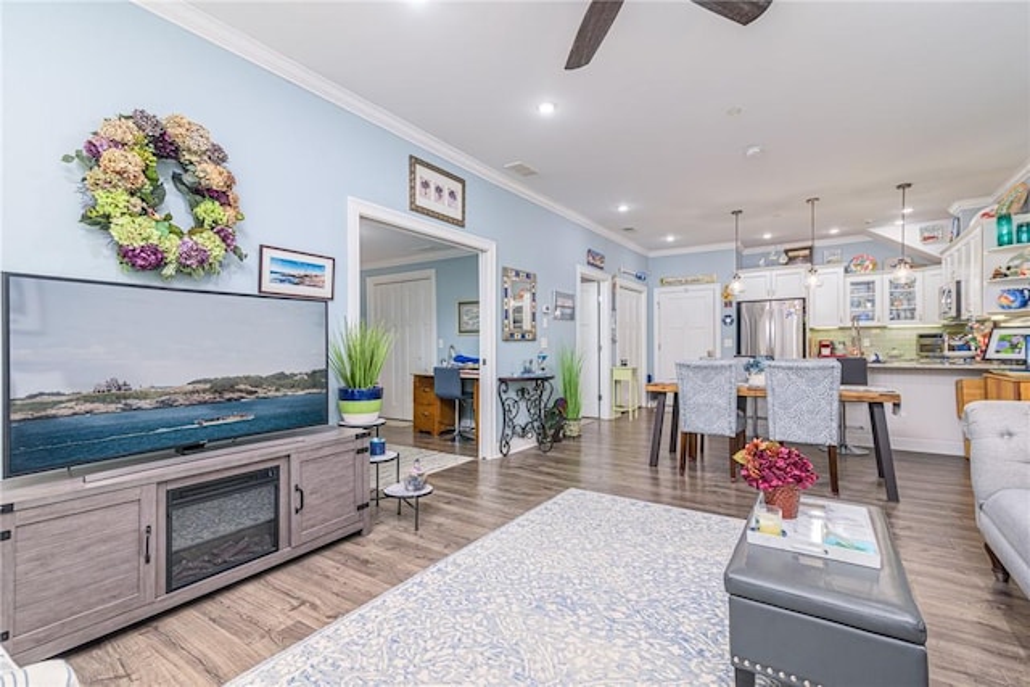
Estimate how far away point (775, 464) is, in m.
1.762
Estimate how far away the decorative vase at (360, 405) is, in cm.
288.3
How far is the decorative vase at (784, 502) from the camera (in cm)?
178.7
